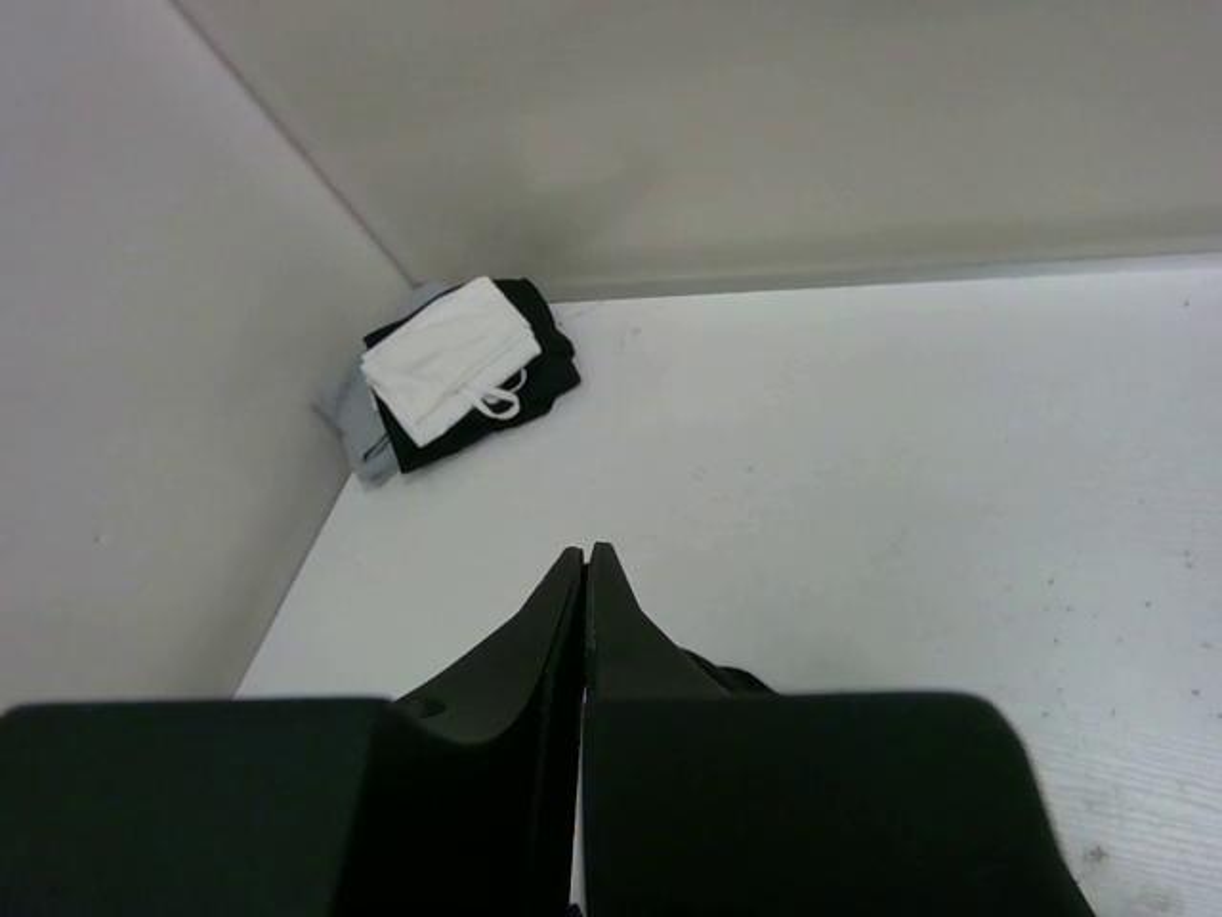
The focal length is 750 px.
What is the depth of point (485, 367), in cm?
76.9
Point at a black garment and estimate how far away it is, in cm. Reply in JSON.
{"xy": [554, 377], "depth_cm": 76.2}
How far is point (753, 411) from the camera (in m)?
0.659
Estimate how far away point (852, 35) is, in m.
0.524
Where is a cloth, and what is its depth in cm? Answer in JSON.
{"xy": [440, 367], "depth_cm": 77.1}
